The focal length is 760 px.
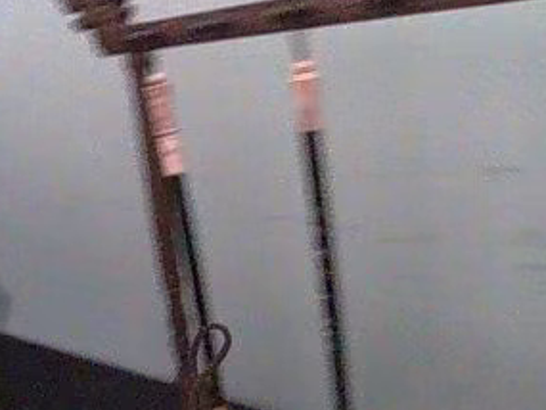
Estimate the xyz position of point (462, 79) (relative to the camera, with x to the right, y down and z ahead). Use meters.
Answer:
(0.106, -0.071, 0.464)

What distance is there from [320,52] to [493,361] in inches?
9.09

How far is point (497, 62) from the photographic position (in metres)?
0.449

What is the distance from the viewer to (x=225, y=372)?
677 millimetres

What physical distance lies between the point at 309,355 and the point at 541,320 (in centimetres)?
18.8

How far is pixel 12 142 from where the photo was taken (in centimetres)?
74.7

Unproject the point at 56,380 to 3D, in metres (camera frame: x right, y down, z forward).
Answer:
(-0.226, 0.184, 0.757)

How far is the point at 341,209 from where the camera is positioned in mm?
543

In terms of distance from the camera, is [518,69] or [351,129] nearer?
[518,69]

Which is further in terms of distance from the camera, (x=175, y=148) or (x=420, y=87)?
(x=420, y=87)

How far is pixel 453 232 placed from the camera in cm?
50.1

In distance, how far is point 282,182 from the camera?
0.566 metres

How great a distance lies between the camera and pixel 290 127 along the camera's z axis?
21.43 inches

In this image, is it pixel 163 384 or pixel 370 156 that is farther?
pixel 163 384

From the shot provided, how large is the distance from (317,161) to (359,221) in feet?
0.701

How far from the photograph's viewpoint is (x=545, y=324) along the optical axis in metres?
0.486

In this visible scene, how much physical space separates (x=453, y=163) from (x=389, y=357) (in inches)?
6.27

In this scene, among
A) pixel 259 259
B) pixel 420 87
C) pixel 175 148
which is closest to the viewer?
pixel 175 148

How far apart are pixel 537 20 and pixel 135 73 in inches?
8.36

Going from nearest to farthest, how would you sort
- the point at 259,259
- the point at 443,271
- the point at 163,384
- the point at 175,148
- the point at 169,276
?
the point at 175,148
the point at 169,276
the point at 443,271
the point at 259,259
the point at 163,384

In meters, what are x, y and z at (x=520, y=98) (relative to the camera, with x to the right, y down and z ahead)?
(0.133, -0.057, 0.449)

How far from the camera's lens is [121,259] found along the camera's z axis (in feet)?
2.337

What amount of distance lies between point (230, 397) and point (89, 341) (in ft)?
0.649
